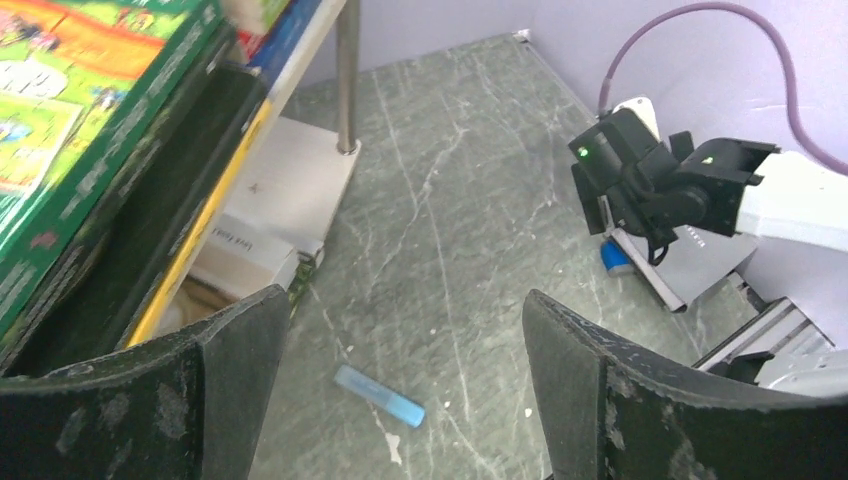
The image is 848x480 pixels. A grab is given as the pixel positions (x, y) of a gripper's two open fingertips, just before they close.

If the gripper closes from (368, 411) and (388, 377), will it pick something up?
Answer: Yes

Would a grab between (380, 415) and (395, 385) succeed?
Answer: Yes

